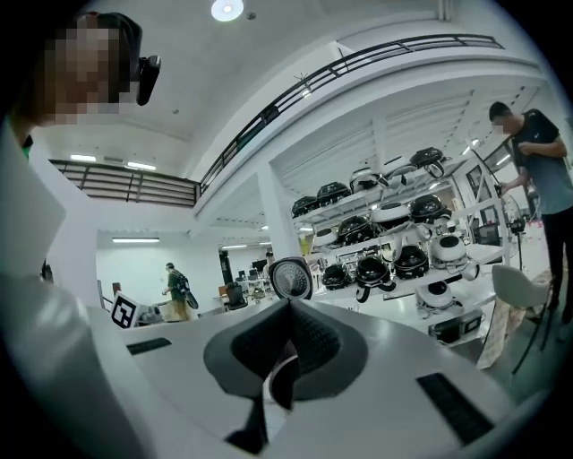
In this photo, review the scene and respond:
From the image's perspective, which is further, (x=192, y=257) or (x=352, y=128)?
(x=192, y=257)

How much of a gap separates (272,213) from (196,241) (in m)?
3.84

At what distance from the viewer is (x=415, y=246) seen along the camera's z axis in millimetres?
969

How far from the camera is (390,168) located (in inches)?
36.85

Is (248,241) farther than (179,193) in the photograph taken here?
Yes

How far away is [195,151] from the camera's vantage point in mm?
3564

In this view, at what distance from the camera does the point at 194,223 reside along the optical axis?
9.796ft

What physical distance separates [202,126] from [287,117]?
3.40 metres

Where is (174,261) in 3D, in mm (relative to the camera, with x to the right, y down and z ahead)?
(-3391, 793, 3223)

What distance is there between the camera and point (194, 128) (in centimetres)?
288.0

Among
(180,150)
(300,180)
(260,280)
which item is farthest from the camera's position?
(260,280)

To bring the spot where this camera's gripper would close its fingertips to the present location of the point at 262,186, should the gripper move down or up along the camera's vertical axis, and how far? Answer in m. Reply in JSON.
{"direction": "up", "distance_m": 0.640}

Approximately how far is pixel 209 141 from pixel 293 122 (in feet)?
11.68

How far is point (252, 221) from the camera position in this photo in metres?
4.46

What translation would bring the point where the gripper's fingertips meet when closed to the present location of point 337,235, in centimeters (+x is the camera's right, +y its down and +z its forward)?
(50.0, -4.2, 122.9)

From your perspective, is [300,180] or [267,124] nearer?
[267,124]

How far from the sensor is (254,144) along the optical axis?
1.58 meters

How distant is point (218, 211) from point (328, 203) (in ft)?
7.37

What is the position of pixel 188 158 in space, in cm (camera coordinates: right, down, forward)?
(-353.3, -265.5, 370.7)

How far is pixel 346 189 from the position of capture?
1.24m

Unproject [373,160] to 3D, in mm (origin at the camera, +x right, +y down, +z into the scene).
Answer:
(1731, -1530, 2319)

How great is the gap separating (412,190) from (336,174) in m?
1.72

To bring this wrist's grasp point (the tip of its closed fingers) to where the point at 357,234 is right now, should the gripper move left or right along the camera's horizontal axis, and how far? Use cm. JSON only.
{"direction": "right", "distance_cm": 60.3}

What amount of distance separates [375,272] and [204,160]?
5.43 meters

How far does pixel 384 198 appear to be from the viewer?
1431mm

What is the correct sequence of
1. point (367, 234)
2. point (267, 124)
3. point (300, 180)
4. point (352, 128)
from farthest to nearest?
point (300, 180), point (267, 124), point (352, 128), point (367, 234)

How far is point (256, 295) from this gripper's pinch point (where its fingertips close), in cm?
650.3
